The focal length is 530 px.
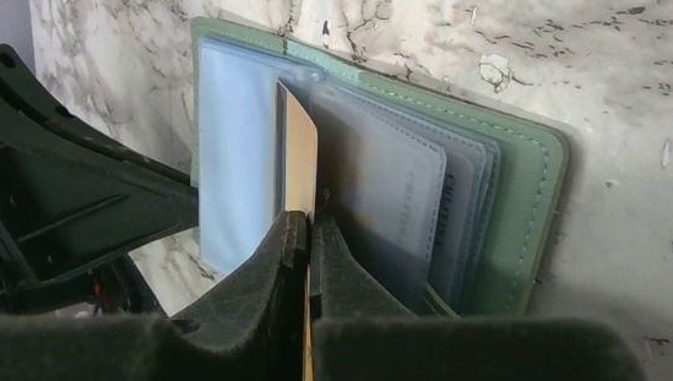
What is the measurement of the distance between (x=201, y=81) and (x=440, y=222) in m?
0.12

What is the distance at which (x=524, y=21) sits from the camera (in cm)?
10.7

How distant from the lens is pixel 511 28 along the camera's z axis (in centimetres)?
10.9

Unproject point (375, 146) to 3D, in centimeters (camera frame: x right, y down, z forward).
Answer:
(1.0, -1.2, 14.2)

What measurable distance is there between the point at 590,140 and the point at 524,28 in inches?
1.04

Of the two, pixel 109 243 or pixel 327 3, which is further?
pixel 109 243

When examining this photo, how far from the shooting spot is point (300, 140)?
6.31 inches

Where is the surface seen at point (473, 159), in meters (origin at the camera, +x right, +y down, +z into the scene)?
(0.031, -0.007, 0.120)

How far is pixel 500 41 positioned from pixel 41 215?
0.665ft

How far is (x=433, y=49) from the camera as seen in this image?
5.00 inches

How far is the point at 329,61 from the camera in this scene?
0.519 feet

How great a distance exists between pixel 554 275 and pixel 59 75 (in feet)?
1.61

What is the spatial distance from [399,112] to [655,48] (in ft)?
0.20

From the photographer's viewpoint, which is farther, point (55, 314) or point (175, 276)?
point (55, 314)

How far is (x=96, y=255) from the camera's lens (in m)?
0.23

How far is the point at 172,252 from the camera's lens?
0.31 metres

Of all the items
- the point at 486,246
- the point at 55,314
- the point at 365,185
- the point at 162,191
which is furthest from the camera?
the point at 55,314

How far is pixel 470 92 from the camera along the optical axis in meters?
0.12

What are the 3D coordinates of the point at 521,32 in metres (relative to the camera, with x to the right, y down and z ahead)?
(0.038, -0.033, 0.108)

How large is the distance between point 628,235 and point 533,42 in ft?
0.14

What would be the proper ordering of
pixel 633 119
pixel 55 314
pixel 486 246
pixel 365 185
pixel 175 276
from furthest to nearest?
pixel 55 314 > pixel 175 276 > pixel 365 185 > pixel 486 246 > pixel 633 119

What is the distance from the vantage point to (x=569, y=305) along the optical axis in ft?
0.37

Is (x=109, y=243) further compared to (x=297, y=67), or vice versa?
(x=109, y=243)
